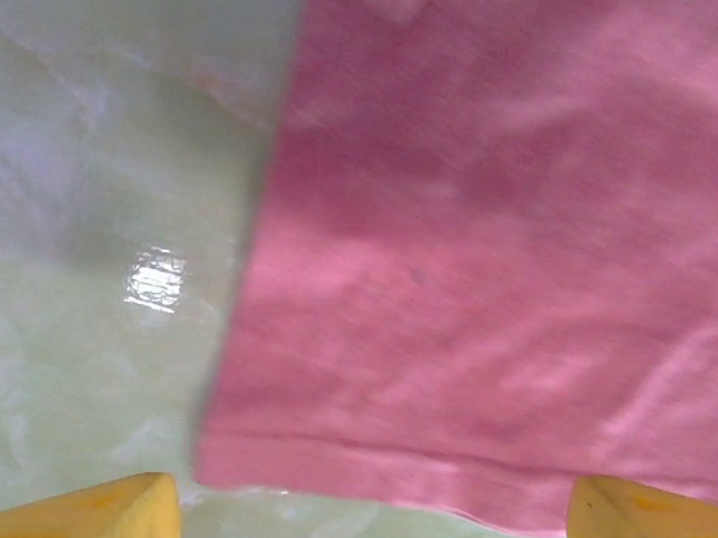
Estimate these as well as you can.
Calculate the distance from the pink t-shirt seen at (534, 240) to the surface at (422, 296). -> About 1.2 inches.
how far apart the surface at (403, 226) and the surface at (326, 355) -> About 1.5 inches.
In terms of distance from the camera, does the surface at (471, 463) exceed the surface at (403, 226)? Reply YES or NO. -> YES.
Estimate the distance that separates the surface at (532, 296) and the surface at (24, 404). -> About 5.1 inches.
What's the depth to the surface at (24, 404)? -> About 5.4 inches.
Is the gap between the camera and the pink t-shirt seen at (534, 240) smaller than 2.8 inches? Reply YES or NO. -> NO.
